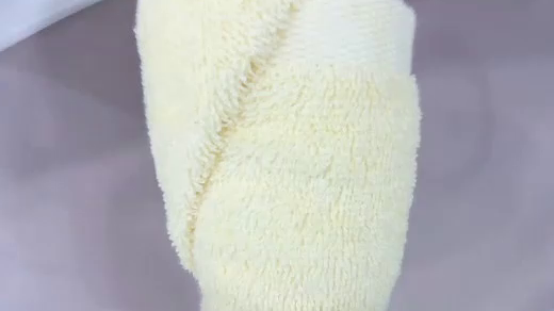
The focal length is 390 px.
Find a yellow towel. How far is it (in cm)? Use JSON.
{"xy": [283, 114], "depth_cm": 7.6}
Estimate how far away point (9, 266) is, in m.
0.257
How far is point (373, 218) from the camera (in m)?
0.084
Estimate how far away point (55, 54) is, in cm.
21.2
